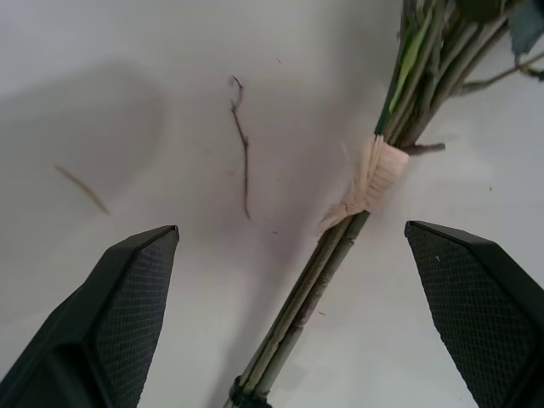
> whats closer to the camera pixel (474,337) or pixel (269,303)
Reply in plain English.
Pixel (474,337), I think.
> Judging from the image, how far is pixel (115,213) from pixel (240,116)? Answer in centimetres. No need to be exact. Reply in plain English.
Straight line: 7 cm.
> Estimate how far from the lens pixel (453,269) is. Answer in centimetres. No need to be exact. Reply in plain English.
About 8 cm from the camera.
